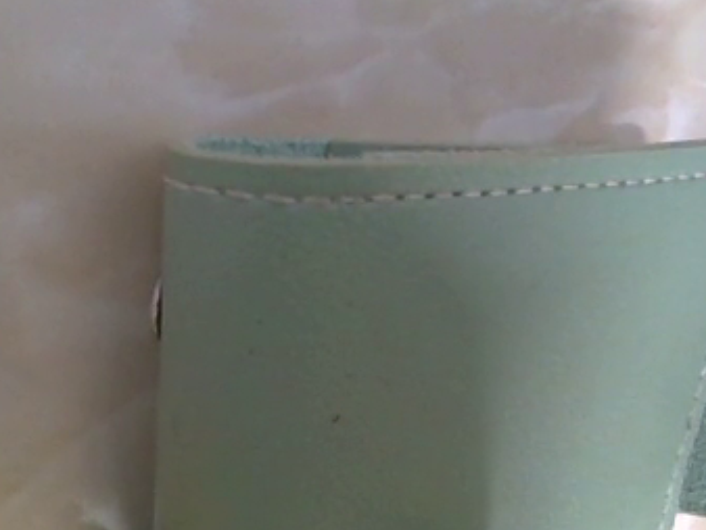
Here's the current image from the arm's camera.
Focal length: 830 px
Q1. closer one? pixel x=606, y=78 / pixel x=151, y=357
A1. Pixel x=151, y=357.

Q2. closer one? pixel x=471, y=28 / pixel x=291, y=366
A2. Pixel x=291, y=366.

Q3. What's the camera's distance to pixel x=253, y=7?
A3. Around 8.1 cm.

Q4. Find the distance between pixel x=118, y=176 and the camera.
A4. Around 7.8 cm.

